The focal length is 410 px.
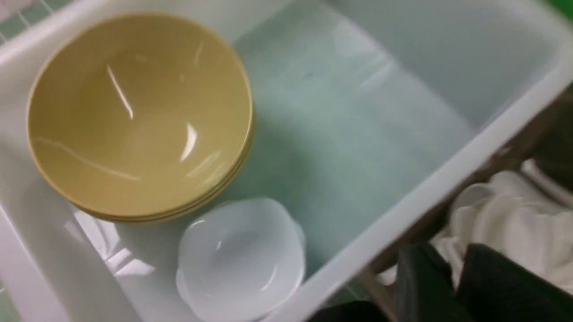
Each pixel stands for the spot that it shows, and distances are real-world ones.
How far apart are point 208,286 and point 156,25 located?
0.28 m

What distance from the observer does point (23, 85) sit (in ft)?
1.39

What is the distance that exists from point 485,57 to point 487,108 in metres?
0.07

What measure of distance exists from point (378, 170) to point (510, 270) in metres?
0.38

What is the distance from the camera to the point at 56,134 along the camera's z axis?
1.296 feet

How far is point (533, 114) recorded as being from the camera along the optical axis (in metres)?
0.32

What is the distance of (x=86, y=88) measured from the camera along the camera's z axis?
0.43 meters

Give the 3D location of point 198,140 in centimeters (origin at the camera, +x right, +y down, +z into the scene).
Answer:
(-10.3, -3.0, 43.3)

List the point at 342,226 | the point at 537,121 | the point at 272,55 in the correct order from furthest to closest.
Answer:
the point at 272,55, the point at 342,226, the point at 537,121

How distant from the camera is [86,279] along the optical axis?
1.276 feet

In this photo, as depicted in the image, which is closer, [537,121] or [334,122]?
[537,121]

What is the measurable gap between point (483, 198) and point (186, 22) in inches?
13.45

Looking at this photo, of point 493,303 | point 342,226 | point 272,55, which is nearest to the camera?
point 493,303

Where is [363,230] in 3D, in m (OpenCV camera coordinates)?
(0.076, 0.068, 0.450)

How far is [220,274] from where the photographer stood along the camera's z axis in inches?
16.78

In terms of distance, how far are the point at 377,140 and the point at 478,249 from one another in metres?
0.39

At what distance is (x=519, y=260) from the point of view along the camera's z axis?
1.211ft

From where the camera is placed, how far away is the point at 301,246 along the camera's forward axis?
0.40 m

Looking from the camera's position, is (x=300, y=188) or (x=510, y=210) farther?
(x=300, y=188)

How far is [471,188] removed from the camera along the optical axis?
1.278 feet

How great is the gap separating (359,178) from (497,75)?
186 mm

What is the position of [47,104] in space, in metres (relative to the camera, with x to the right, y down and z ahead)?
(-0.239, -0.062, 0.395)
